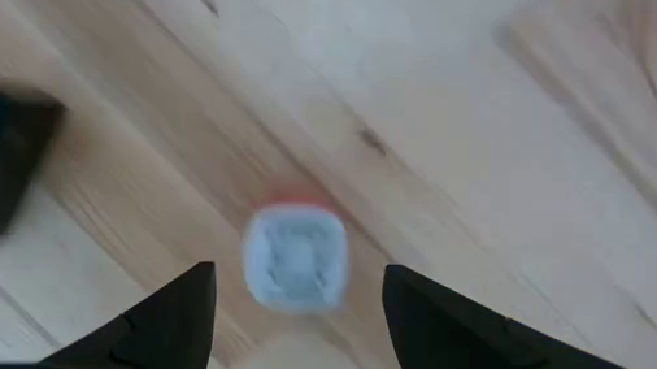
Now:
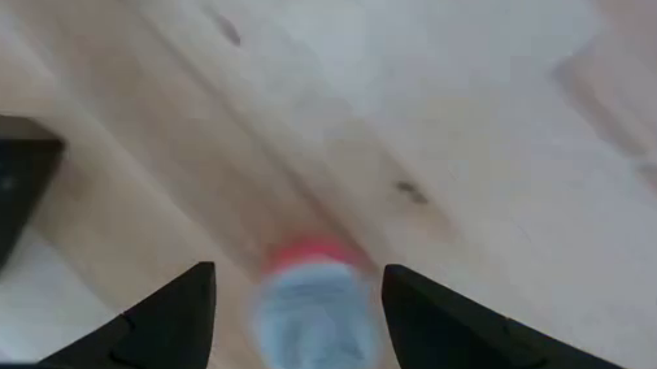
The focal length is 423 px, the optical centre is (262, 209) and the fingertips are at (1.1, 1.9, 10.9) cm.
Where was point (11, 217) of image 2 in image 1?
[20, 174]
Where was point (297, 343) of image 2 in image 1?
[278, 278]
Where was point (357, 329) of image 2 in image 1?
[331, 267]
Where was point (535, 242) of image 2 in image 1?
[485, 185]
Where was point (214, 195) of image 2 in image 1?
[203, 155]
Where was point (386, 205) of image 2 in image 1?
[353, 157]
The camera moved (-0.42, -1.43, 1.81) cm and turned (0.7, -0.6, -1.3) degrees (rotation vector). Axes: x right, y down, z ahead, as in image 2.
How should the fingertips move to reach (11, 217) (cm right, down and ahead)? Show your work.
In image 1: (20, 174)
Lens distortion: small
Without the rotation = (20, 174) rotated by (-0.7, 0.6, 1.3) degrees = (27, 174)
Disparity in y = 174 - 217 = -43 px
Pixels from centre = 174 - 209 = -35 px
Depth = (focal length × move down - pixels from centre × move ahead) / disparity = (423 × (-1.43) - (-35) × 1.81) / (-43) = (-604.89 - (-63.35)) / (-43) = -541.54 / (-43) = 12.6 cm
Right of the camera = (x - centre x) × depth / focal length = (11 - 262) × 12.6 / 423 = -7.5 cm
Down from the camera = (y - centre y) × depth / focal length = (217 - 209) × 12.6 / 423 = 0.2 cm
From the fingertips = (right, down, depth) - fingertips = (-7.5, 0.2, 12.6) - (1.1, 1.9, 10.9) = (-8.6, -1.7, 1.7) cm
Between the fingers? no
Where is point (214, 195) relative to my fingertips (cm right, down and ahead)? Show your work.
In image 1: (203, 155)
Lens distortion: small
Without the rotation = (203, 155) rotated by (-0.7, 0.6, 1.3) degrees = (209, 159)
Disparity in y = 159 - 195 = -36 px
Pixels from centre = 159 - 209 = -50 px
Depth = (focal length × move down - pixels from centre × move ahead) / disparity = (423 × (-1.43) - (-50) × 1.81) / (-36) = (-604.89 - (-90.5)) / (-36) = -514.39 / (-36) = 14.3 cm
Right of the camera = (x - centre x) × depth / focal length = (214 - 262) × 14.3 / 423 = -1.6 cm
Down from the camera = (y - centre y) × depth / focal length = (195 - 209) × 14.3 / 423 = -0.5 cm
From the fingertips = (right, down, depth) - fingertips = (-1.6, -0.5, 14.3) - (1.1, 1.9, 10.9) = (-2.7, -2.4, 3.4) cm
Between the fingers? no
